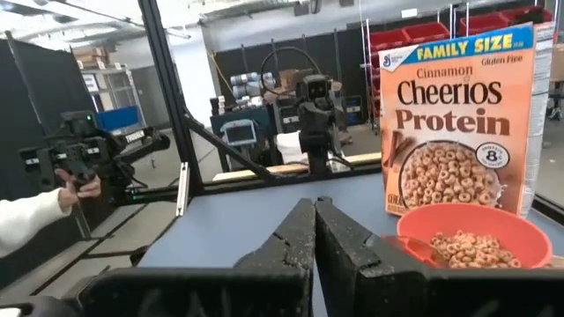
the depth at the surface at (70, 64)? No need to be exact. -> Somewhere near 2.7 meters.
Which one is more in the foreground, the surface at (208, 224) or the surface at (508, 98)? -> The surface at (508, 98) is nearer the lens.
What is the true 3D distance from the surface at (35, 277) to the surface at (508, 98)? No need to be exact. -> Best guess: 2.9 meters.
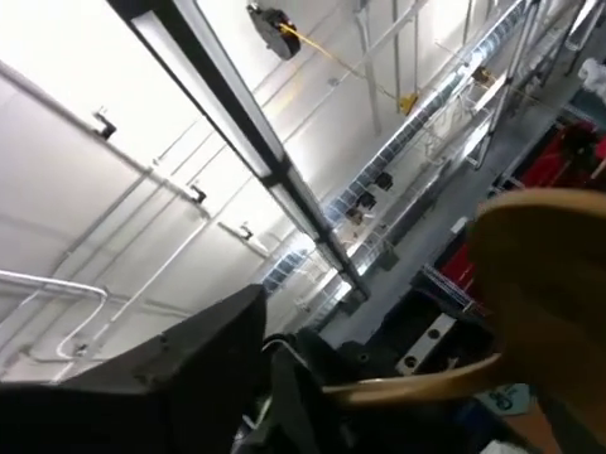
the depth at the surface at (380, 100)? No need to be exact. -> Somewhere near 4.0 meters.
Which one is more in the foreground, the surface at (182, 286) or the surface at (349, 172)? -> The surface at (182, 286) is nearer the lens.
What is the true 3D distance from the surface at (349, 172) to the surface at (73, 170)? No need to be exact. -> Best guess: 2.7 meters.
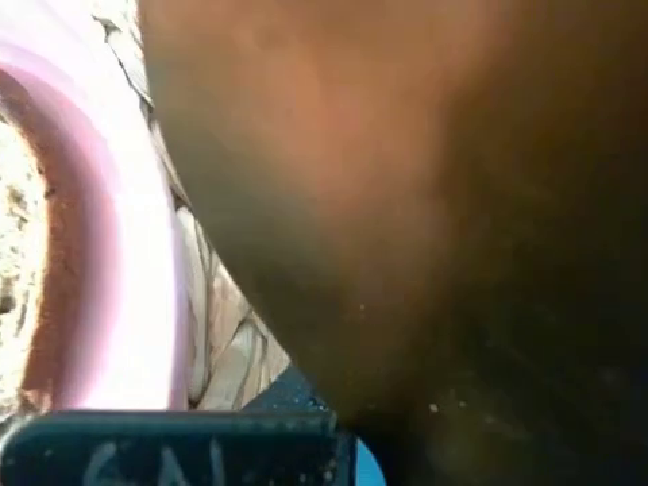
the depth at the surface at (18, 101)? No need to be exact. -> Somewhere near 0.1 meters.
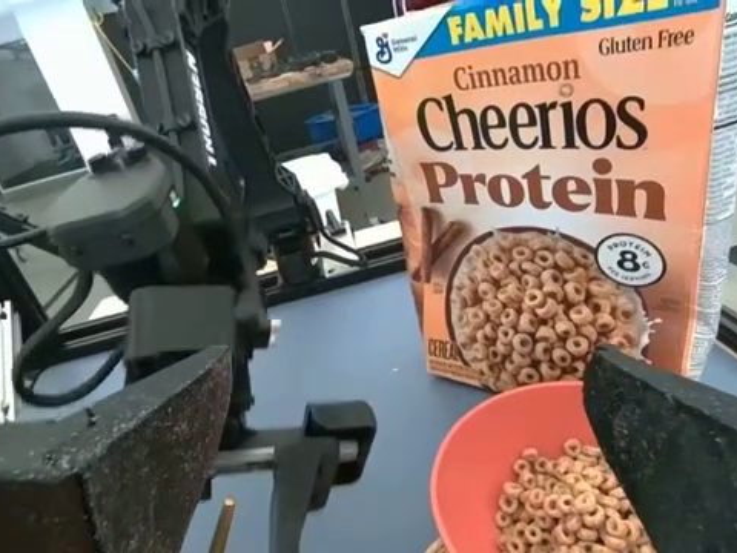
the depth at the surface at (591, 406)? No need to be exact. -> Somewhere near 0.1 meters.
